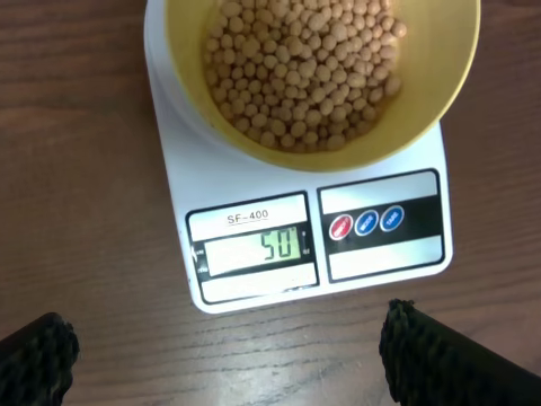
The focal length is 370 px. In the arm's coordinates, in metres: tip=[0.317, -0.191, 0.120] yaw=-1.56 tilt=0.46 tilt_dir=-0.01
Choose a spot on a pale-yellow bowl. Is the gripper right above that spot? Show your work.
Pale-yellow bowl: at (438, 44)
Where the gripper would land: (222, 265)
Error right in the picture ≈ 0.089 m
Error up in the picture ≈ 0.102 m
Picture right, in the arm's axes = (cos(yaw), sin(yaw)) = (cos(-1.56), sin(-1.56)) = (0.011, -1.000)
Picture up, in the arm's axes = (-sin(yaw), cos(yaw)) = (1.000, 0.011)
Move = error right × picture right + error up × picture up = 0.089 × (0.011, -1.000) + 0.102 × (1.000, 0.011) = (0.103, -0.088) m
New position = tip + move = (0.317, -0.191) + (0.103, -0.088) = (0.420, -0.279) m
Distance to move = √(0.103² + (-0.088)²) = 0.135 m
Lined up (within 0.02 m)? 0.135 ≥ 0.02, so no
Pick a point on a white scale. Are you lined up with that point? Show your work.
White scale: at (293, 235)
Where the gripper would land: (222, 265)
Error right in the picture ≈ 0.039 m
Error up in the picture ≈ 0.018 m
Picture right, in the arm's axes = (cos(yaw), sin(yaw)) = (cos(-1.56), sin(-1.56)) = (0.011, -1.000)
Picture up, in the arm's axes = (-sin(yaw), cos(yaw)) = (1.000, 0.011)
Move = error right × picture right + error up × picture up = 0.039 × (0.011, -1.000) + 0.018 × (1.000, 0.011) = (0.018, -0.039) m
New position = tip + move = (0.317, -0.191) + (0.018, -0.039) = (0.335, -0.230) m
Distance to move = √(0.018² + (-0.039)²) = 0.043 m
Lined up (within 0.02 m)? 0.043 ≥ 0.02, so no
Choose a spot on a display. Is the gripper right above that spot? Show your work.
Display: at (260, 248)
Where the gripper would land: (222, 265)
Error right in the picture ≈ 0.021 m
Error up in the picture ≈ 0.010 m
Picture right, in the arm's axes = (cos(yaw), sin(yaw)) = (cos(-1.56), sin(-1.56)) = (0.011, -1.000)
Picture up, in the arm's axes = (-sin(yaw), cos(yaw)) = (1.000, 0.011)
Move = error right × picture right + error up × picture up = 0.021 × (0.011, -1.000) + 0.010 × (1.000, 0.011) = (0.010, -0.021) m
New position = tip + move = (0.317, -0.191) + (0.010, -0.021) = (0.327, -0.212) m
Distance to move = √(0.010² + (-0.021)²) = 0.023 m
Lined up (within 0.02 m)? 0.023 ≥ 0.02, so no
